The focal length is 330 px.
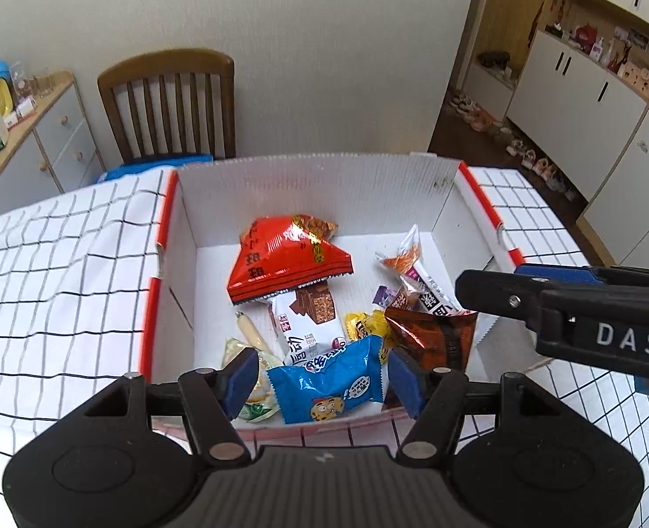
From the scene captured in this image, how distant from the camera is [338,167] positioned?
0.28 m

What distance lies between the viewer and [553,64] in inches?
56.42

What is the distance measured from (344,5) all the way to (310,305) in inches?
36.21

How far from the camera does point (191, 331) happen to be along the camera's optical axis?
0.26m

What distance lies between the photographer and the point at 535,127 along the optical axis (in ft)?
5.83

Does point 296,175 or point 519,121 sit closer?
point 296,175

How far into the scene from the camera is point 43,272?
28.8 centimetres

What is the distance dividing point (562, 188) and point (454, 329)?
2.21 m

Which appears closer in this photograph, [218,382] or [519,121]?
[218,382]

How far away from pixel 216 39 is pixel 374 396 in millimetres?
965

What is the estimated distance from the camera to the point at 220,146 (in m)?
0.94

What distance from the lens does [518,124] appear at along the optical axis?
1936 millimetres

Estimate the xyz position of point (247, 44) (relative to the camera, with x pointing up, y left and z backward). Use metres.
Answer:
(0.641, 0.222, -0.781)

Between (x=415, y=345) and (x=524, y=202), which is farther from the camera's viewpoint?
(x=524, y=202)

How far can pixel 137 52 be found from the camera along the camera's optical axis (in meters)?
0.69

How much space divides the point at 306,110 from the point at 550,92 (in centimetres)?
173.6

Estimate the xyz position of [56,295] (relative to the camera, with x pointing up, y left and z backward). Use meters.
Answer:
(-0.031, 0.294, -0.270)

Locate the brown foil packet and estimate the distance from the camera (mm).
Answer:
[432, 338], 217 mm
